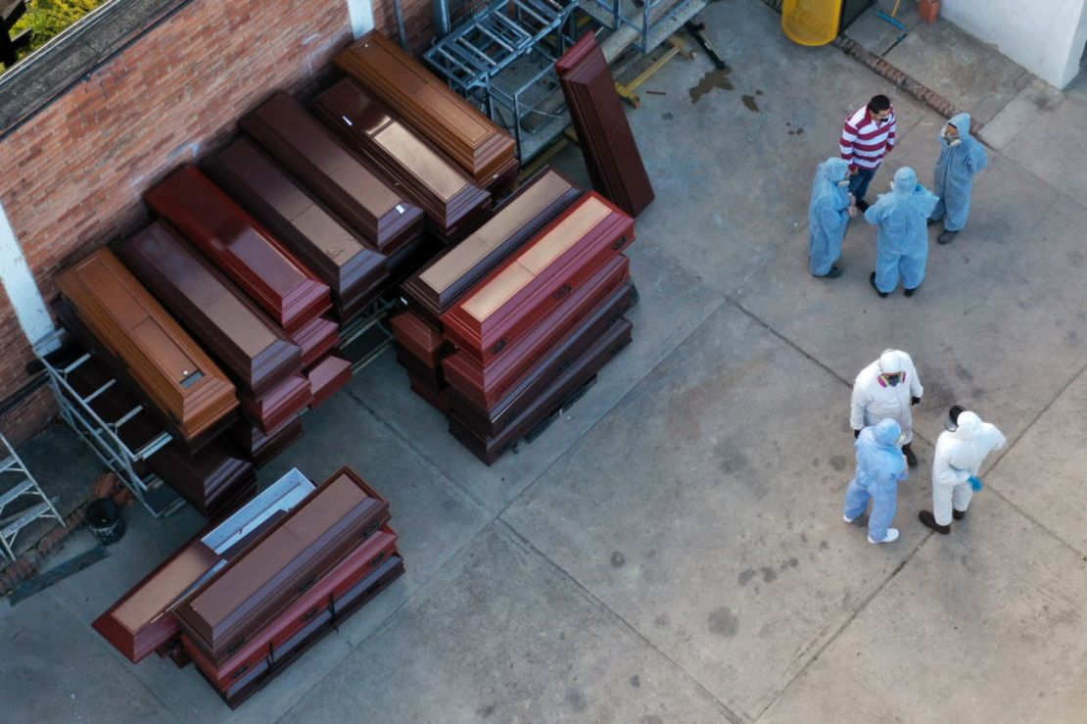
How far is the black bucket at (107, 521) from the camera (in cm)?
1359.4
